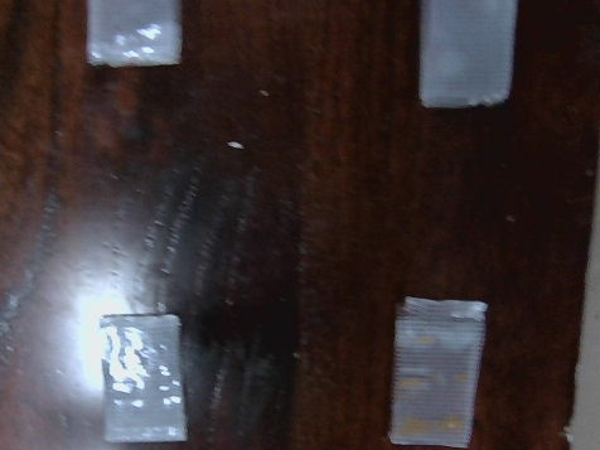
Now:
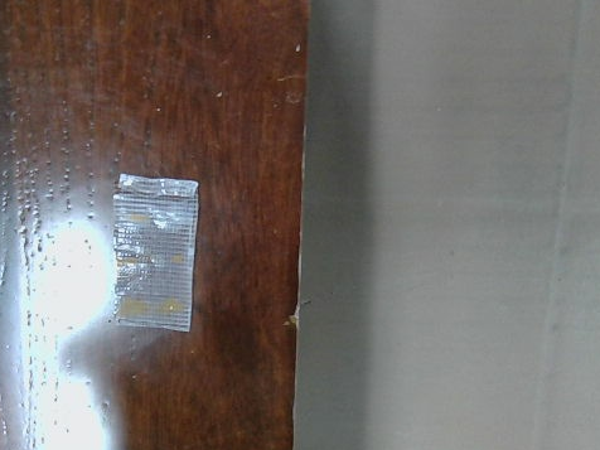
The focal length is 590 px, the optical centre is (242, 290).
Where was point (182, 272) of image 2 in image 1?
[462, 391]
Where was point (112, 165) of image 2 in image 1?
[398, 289]
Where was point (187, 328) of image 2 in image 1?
[462, 444]
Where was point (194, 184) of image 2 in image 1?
[480, 305]
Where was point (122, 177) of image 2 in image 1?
[408, 300]
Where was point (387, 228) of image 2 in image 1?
hidden
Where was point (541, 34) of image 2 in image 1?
out of view
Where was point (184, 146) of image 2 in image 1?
[471, 271]
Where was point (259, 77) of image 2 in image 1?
[549, 204]
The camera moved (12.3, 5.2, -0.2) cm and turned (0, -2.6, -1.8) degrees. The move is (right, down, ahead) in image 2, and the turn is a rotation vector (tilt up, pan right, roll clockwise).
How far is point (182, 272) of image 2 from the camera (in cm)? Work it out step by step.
Same point in image 1: (462, 391)
Lens distortion: small
Corrected for the turn = (462, 391) rotated by (0, 2.6, 1.8) degrees = (490, 400)
Disparity in x = 490 − 182 = 308 px
Pixels from centre = 490 − 242 = 248 px
Depth = (focal length × move right − pixels from centre × move ahead) ÷ disparity = (590 × 12.3 − 248 × (-0.2)) ÷ 308 = (7257 − (-49.6)) ÷ 308 = 7306.6 ÷ 308 = 23.7 cm
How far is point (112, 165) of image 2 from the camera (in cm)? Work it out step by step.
Same point in image 1: (398, 289)
Lens distortion: small
Corrected for the turn = (398, 289) rotated by (0, 2.6, 1.8) degrees = (427, 294)
Disparity in x = 427 − 112 = 315 px
Pixels from centre = 427 − 242 = 185 px
Depth = (focal length × move right − pixels from centre × move ahead) ÷ disparity = (590 × 12.3 − 185 × (-0.2)) ÷ 315 = (7257 − (-37)) ÷ 315 = 7294 ÷ 315 = 23.2 cm
